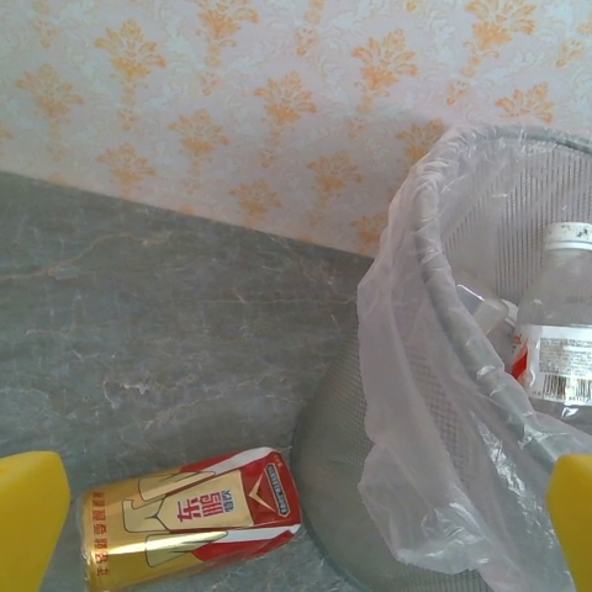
If a hand at the photo's centre retreats from the bin at x=455, y=371, does it go left or right?
Options: right | left
left

Where would you grab the bin at x=455, y=371, its right or left side, to pull it out toward the nearest side edge of the image?
Options: left | right
right

